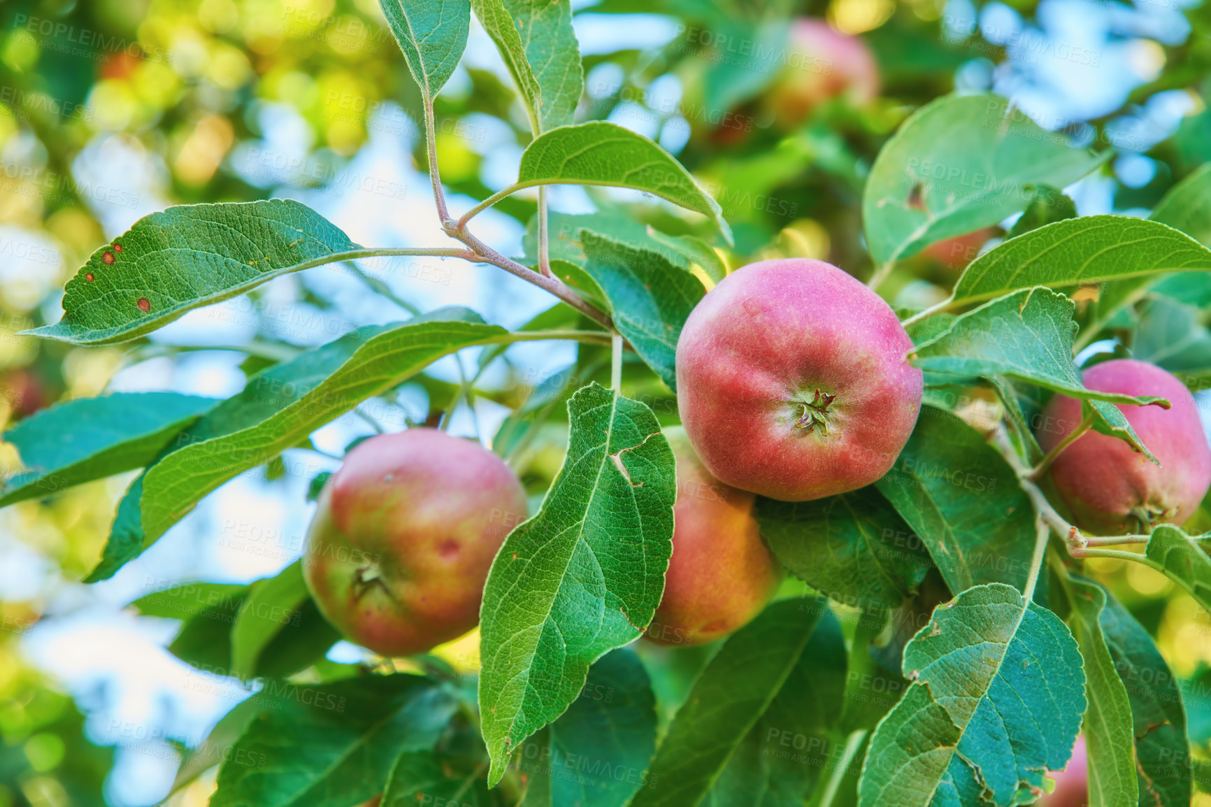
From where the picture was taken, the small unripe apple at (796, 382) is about 0.32 metres away.
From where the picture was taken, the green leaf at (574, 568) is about 0.32 metres away.
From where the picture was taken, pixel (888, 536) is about 0.36 metres away.
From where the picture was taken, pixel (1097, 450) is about 0.37 metres away.
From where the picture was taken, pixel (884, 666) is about 0.41 metres away.
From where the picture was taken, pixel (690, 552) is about 0.36 metres away.
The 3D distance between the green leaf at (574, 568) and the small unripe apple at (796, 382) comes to 0.07 metres.
